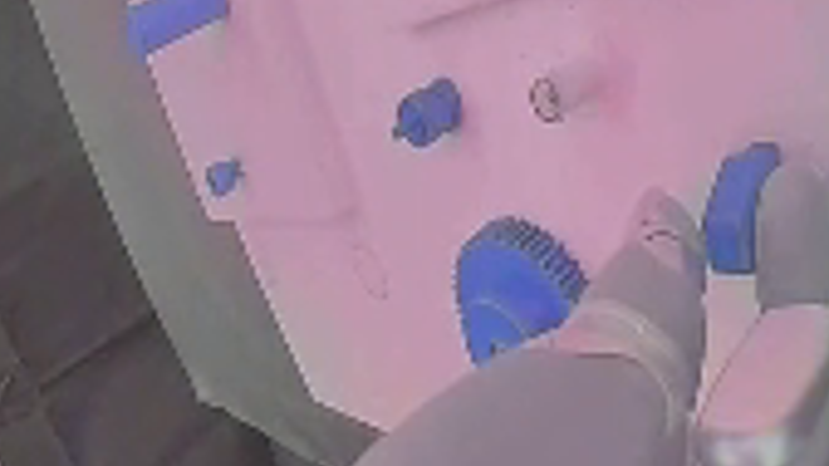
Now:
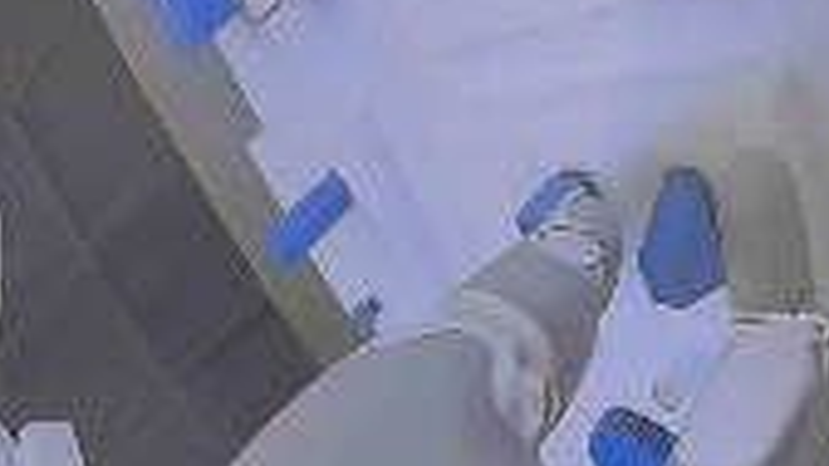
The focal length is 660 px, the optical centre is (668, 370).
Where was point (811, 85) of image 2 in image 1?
out of view
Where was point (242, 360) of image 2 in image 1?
[107, 380]
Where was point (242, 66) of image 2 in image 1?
out of view
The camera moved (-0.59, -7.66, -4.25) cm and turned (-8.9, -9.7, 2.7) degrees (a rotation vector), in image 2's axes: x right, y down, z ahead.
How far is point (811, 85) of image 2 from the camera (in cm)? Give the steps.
Match in image 1: out of view, so can't triangulate
Estimated depth ≈ 11.1 cm
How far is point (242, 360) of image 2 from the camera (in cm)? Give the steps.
Match in image 1: (107, 380)
Lens distortion: too large to triangulate
Estimated depth ≈ 103.3 cm
